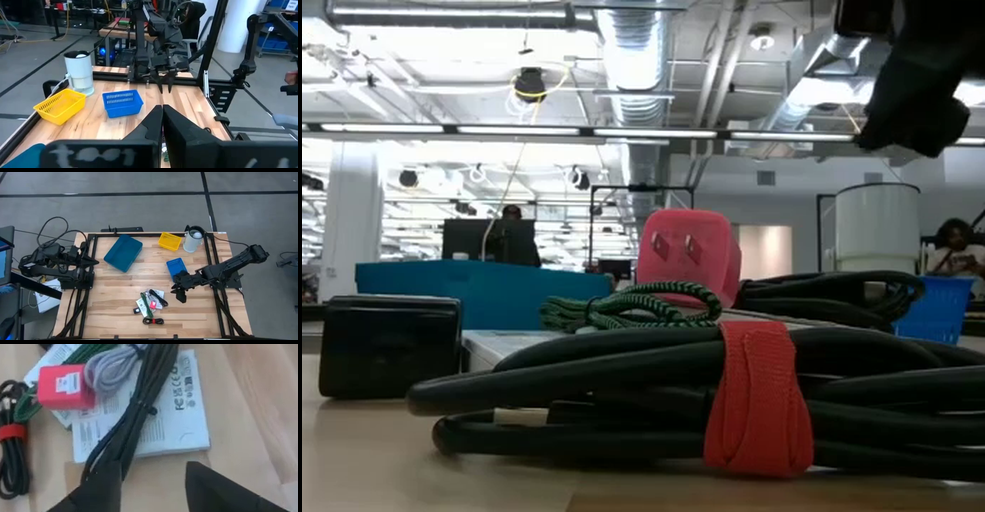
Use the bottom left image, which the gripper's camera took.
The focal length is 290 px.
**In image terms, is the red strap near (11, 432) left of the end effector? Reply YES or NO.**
YES

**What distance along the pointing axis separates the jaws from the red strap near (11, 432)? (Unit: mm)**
approximately 167mm

